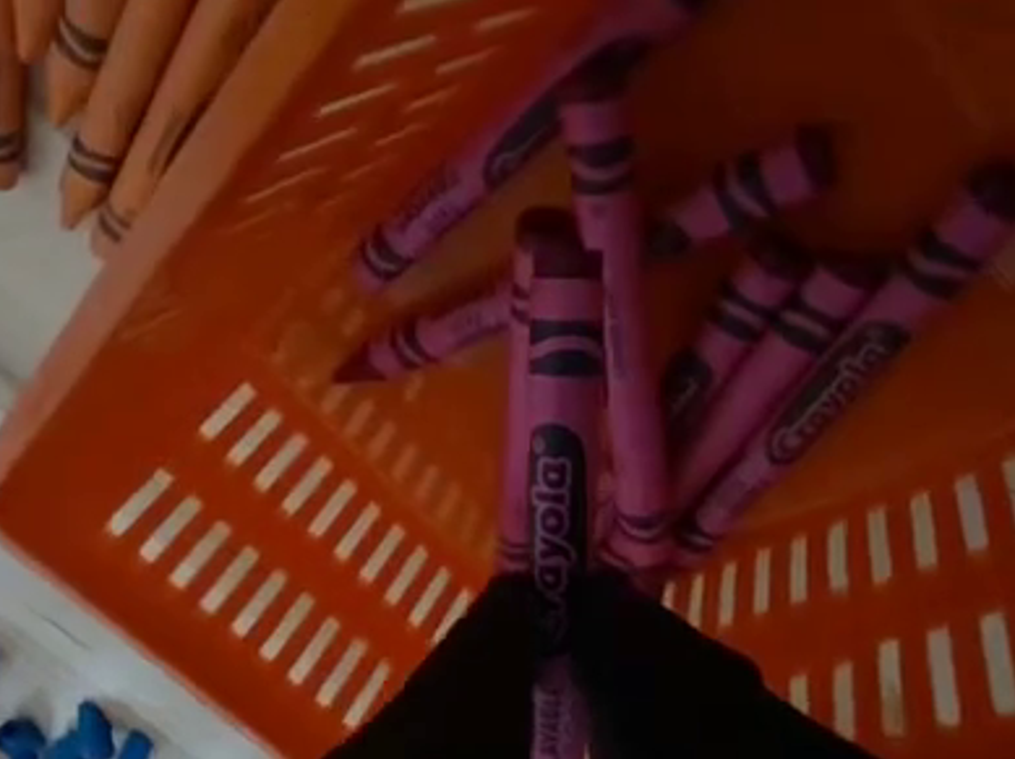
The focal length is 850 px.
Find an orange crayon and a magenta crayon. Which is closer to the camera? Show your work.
Orange crayon: at (108, 139), depth ≈ 14.3 cm
Magenta crayon: at (776, 178), depth ≈ 10.8 cm
Compare the depths: 10.8 < 14.3
Closer to the camera: magenta crayon
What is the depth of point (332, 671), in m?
0.16
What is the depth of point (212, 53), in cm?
12.7
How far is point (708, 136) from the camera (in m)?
0.11
